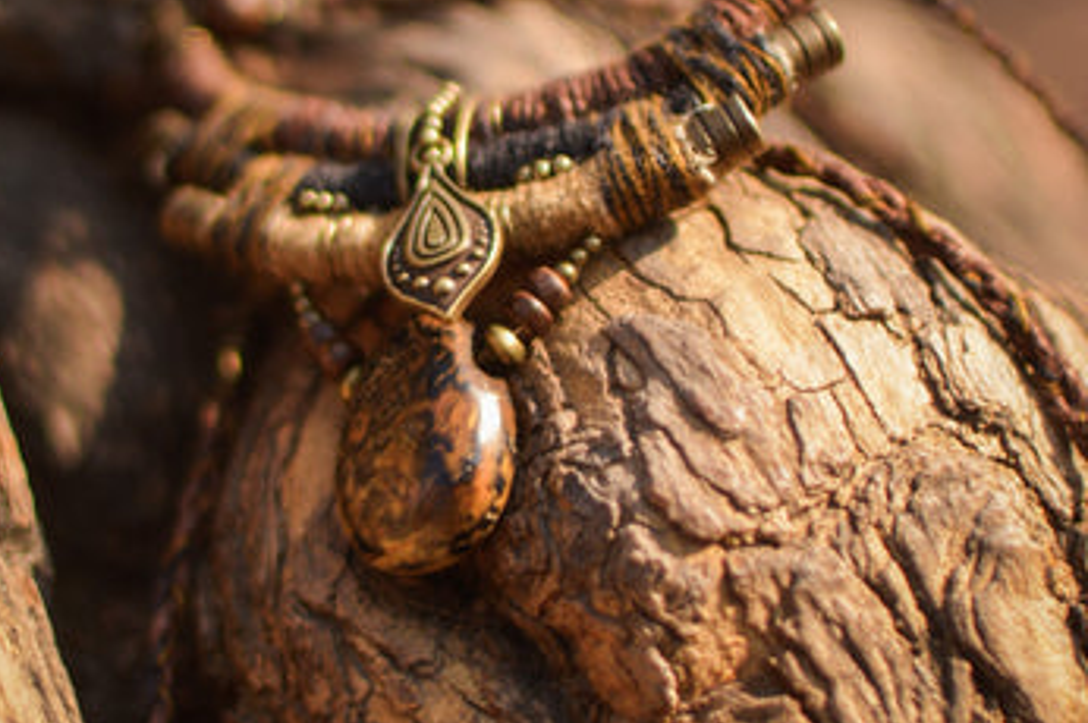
Q1. How far is the tribal necklace at (504, 205) from where the picture was taken? Give it in meters. Round it.
A1. 0.19 m

Q2. Depth estimate for the brass pendant at (432, 372), please. Give it in meters. Round it.
A2. 0.18 m

Q3. What is the depth value of the golden metal accent at (441, 218)? Give it in meters. Round it.
A3. 0.19 m

Q4. depth from camera for the spot at pixel (1032, 693)
Give it in meters. Round it.
A4. 0.17 m

Q5. How far apart are the brass pendant at (432, 372) and the golden metal accent at (441, 218) in real space, point to point? Give it in meters. Round it.
A5. 0.02 m

Q6. Say the depth of the spot at pixel (504, 202). Give it in meters. Round it.
A6. 0.19 m

